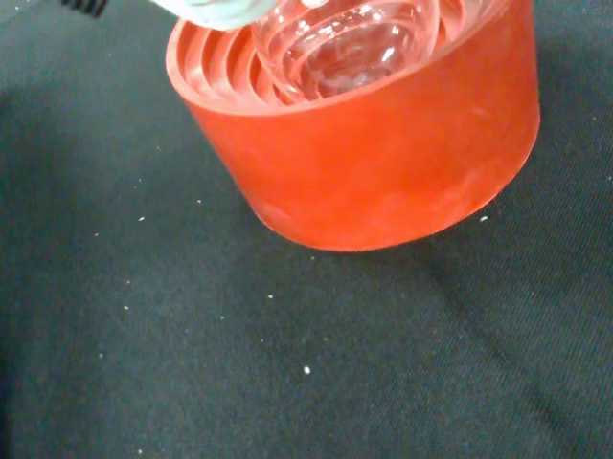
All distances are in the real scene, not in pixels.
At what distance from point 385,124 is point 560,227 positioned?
2.06 inches

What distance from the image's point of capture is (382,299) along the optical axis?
14.5cm

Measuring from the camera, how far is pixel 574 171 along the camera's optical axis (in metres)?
0.151

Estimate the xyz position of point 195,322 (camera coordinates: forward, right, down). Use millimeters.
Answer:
(160, -31, 25)

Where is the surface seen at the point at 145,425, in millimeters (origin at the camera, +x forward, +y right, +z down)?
(145, -40, 48)

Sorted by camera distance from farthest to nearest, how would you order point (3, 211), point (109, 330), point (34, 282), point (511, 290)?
point (3, 211) > point (34, 282) > point (109, 330) > point (511, 290)

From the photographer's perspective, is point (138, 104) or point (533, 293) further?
point (138, 104)

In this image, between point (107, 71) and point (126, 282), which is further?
point (107, 71)

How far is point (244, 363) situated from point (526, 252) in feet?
0.242

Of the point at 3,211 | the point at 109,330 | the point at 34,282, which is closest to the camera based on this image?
the point at 109,330

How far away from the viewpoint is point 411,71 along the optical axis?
0.118 meters

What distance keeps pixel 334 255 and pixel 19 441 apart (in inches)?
3.77

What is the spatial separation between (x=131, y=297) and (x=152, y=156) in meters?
0.065

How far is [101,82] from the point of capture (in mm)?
268

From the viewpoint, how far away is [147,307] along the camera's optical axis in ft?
0.557

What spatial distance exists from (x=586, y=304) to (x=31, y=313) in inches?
6.20

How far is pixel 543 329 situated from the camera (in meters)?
0.127

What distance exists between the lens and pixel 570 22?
0.189 meters

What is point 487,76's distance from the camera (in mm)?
129

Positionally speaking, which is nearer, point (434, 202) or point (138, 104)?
point (434, 202)

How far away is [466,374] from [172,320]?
81mm

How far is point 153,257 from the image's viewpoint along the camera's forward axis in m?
0.182

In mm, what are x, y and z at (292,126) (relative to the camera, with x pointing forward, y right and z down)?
(126, -4, -22)
